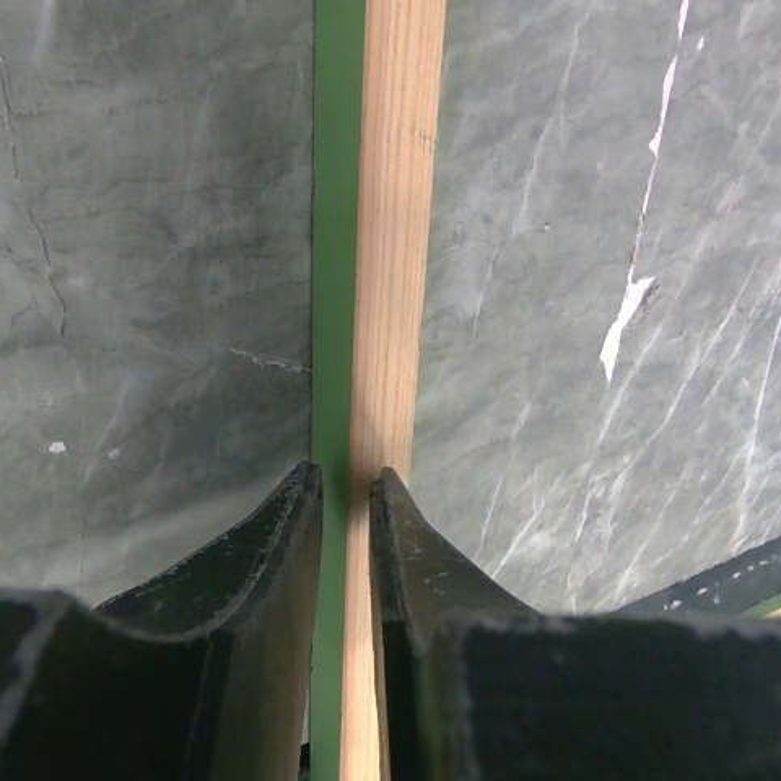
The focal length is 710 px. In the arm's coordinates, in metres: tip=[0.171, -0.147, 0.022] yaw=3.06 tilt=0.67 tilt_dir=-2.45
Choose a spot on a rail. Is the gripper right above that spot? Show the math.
Rail: pixel (402, 244)
Where the gripper would land: (345, 477)
Error right in the picture ≈ 0.010 m
Error up in the picture ≈ 0.049 m
Picture right, in the arm's axes = (cos(yaw), sin(yaw)) = (cos(3.06), sin(3.06)) = (-0.997, 0.082)
Picture up, in the arm's axes = (-sin(yaw), cos(yaw)) = (-0.082, -0.997)
Move = error right × picture right + error up × picture up = 0.010 × (-0.997, 0.082) + 0.049 × (-0.082, -0.997) = (-0.014, -0.048) m
Target = tip + move = (0.171, -0.147) + (-0.014, -0.048) = (0.157, -0.195) m
Distance to move = √((-0.014)² + (-0.048)²) = 0.050 m
Lined up (within 0.02 m)? 0.050 ≥ 0.02, so no
